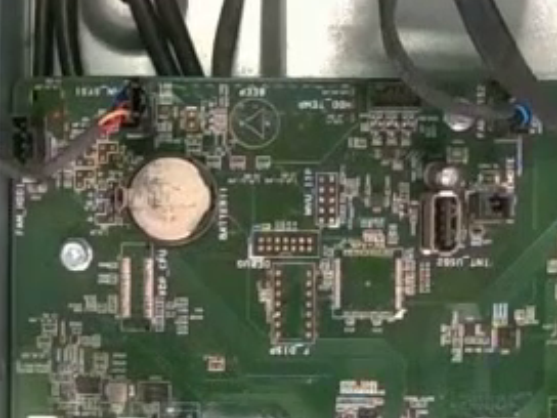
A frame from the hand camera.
[INFO] sensor-to-point 58,39 distance: 22 centimetres
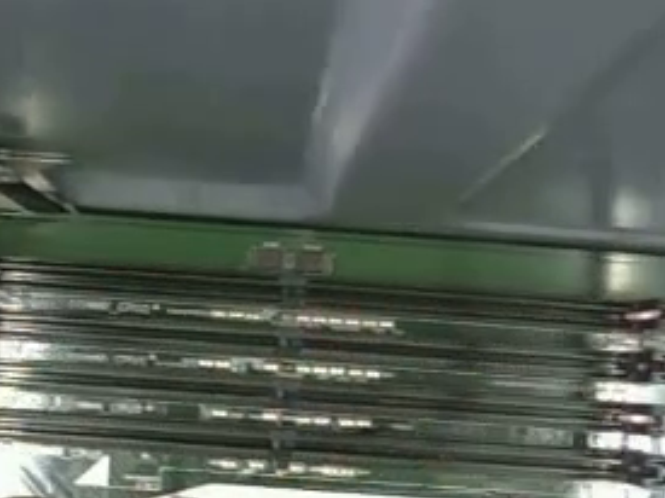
[INFO] sensor-to-point 332,363 distance: 20 centimetres
